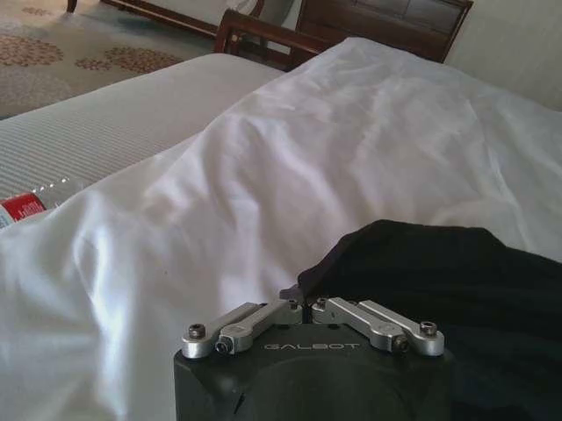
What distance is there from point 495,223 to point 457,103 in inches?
20.04

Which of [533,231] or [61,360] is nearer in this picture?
[61,360]

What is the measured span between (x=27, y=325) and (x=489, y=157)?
61.3cm

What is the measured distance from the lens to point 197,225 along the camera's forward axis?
256 millimetres

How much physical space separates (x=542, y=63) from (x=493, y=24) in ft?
1.618

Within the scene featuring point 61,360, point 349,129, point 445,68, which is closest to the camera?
point 61,360

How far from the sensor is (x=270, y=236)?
29.0 cm

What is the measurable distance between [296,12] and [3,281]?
3.040m

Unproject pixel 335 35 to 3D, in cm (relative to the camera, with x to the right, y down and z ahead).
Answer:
(39.0, -132.9, 257.2)

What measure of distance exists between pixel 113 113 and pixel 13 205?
426mm

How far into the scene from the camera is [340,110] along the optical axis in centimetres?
56.3

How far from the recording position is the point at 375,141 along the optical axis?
0.487 metres

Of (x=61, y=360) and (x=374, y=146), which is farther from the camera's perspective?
(x=374, y=146)

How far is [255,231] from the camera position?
0.943 ft

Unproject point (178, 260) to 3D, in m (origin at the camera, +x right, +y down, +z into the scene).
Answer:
(-0.068, 0.031, 0.228)

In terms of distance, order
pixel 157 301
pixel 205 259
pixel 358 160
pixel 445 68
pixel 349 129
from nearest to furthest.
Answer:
pixel 157 301
pixel 205 259
pixel 358 160
pixel 349 129
pixel 445 68

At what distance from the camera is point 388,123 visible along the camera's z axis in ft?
1.927

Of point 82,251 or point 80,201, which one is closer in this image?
point 82,251

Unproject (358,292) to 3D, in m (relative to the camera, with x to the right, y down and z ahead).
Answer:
(0.052, 0.054, 0.238)

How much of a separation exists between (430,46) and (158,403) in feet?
9.281

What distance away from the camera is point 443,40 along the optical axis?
2398mm

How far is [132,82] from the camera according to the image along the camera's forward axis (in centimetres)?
90.5

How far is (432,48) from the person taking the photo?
7.998ft
